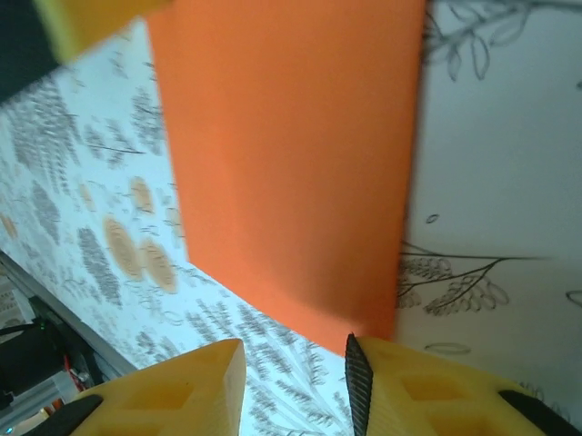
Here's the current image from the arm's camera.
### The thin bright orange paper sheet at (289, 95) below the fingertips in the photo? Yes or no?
no

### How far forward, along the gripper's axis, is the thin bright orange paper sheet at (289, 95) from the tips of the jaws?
about 2.2 cm

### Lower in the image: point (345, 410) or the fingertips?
point (345, 410)

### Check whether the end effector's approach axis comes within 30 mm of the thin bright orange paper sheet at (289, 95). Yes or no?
no

